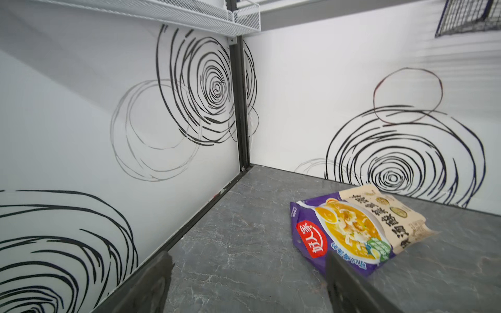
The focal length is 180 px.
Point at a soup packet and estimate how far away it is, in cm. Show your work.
Location: (355, 222)
Endpoints: (296, 246), (424, 217)
Apparent size = √((424 − 296)² + (246 − 217)²) = 131 px
True size ≈ 23.4 cm
Distance = focal length × true size / apparent size = 180 × 23.4 / 131 = 32.2 cm
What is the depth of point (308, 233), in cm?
33.4
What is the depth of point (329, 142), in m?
0.511
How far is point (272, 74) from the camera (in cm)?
53.0
